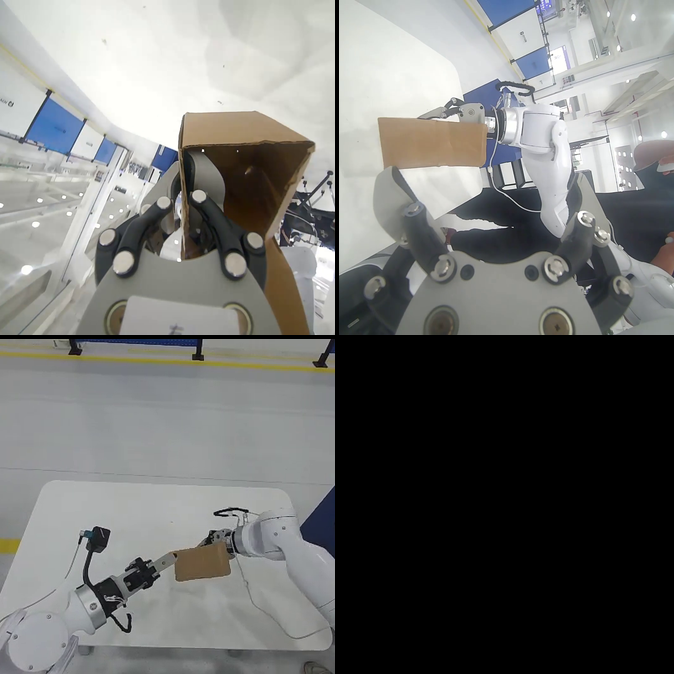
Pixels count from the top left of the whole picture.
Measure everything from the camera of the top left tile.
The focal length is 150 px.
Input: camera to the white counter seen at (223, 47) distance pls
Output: Around 15.3 cm.
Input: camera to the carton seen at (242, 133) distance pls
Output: Around 10.7 cm.
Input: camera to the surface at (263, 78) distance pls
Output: Around 16.7 cm.
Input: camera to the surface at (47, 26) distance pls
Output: Around 22.5 cm.
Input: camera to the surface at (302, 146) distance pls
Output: Around 9.1 cm.
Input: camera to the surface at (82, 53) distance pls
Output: Around 26.5 cm.
